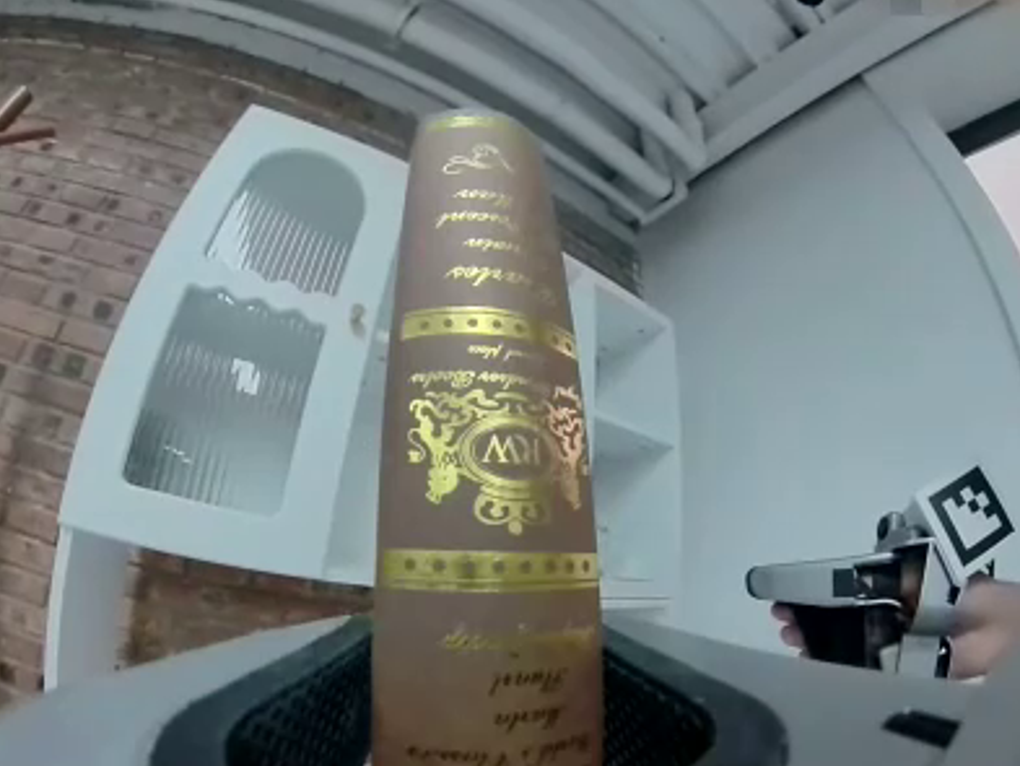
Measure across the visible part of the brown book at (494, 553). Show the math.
Physical size: about 4.5 cm
Opposite edges: (378, 550), (596, 556)
Size in the image = sqrt((596 - 378)^2 + (556 - 550)^2) = 218 px
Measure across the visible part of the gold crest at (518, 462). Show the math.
Physical size: about 3.7 cm
Opposite edges: (411, 462), (585, 462)
Size in the image = 585 - 411 = 174 px
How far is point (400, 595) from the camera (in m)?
0.071
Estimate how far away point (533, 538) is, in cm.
7.2
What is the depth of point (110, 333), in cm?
58.8
